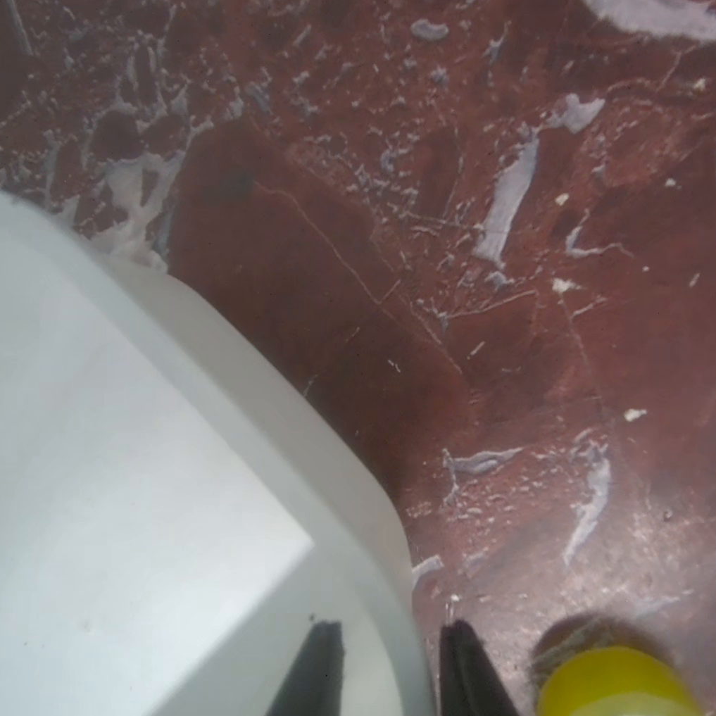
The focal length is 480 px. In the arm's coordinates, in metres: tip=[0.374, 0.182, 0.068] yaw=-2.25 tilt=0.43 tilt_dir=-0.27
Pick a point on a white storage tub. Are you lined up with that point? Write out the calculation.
White storage tub: at (50, 518)
Going straight down, the gripper lands at: (423, 536)
Offset right in the image: about -0.126 m
Offset up in the image: about 0.000 m
Image right, in the arm's axes = (cos(yaw), sin(yaw)) = (cos(-2.25), sin(-2.25)) = (-0.628, -0.778)
Image up, in the arm's axes = (-sin(yaw), cos(yaw)) = (0.778, -0.628)
Move = offset right * image right + offset up * image up = -0.126 * (-0.628, -0.778) + 0.000 * (0.778, -0.628) = (0.079, 0.098) m
Target = tip + move = (0.374, 0.182) + (0.079, 0.098) = (0.453, 0.280) m
Distance to move = sqrt(0.079^2 + 0.098^2) = 0.126 m
Lined up (within 0.02 m)? 0.126 >= 0.02, so no
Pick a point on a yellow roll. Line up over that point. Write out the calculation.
Yellow roll: at (613, 683)
Going straight down, the gripper lands at: (423, 536)
Offset right in the image: about 0.056 m
Offset up in the image: about -0.032 m
Image right, in the arm's axes = (cos(yaw), sin(yaw)) = (cos(-2.25), sin(-2.25)) = (-0.628, -0.778)
Image up, in the arm's axes = (-sin(yaw), cos(yaw)) = (0.778, -0.628)
Move = offset right * image right + offset up * image up = 0.056 * (-0.628, -0.778) + (-0.032) * (0.778, -0.628) = (-0.060, -0.023) m
Target = tip + move = (0.374, 0.182) + (-0.060, -0.023) = (0.314, 0.159) m
Distance to move = sqrt((-0.060)^2 + (-0.023)^2) = 0.064 m
Lined up already (within 0.02 m)? 0.064 >= 0.02, so no
